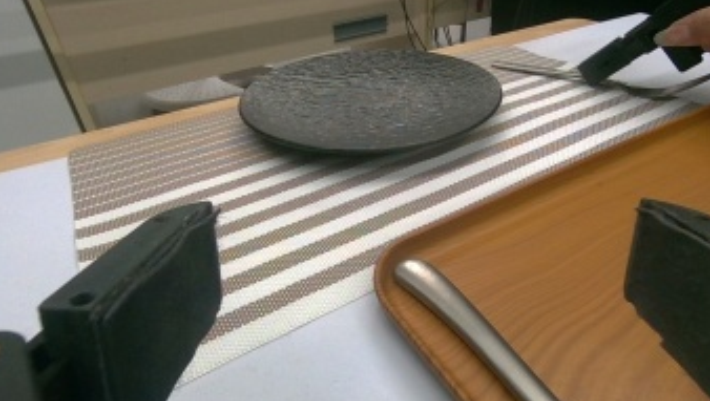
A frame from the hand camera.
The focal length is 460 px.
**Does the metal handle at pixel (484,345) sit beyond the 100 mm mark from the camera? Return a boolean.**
True

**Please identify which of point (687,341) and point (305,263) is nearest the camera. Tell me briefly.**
point (687,341)

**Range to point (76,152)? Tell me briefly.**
356 mm.

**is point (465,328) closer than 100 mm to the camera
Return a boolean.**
False

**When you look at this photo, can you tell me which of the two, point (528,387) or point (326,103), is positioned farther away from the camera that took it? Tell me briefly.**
Point (326,103), I'd say.

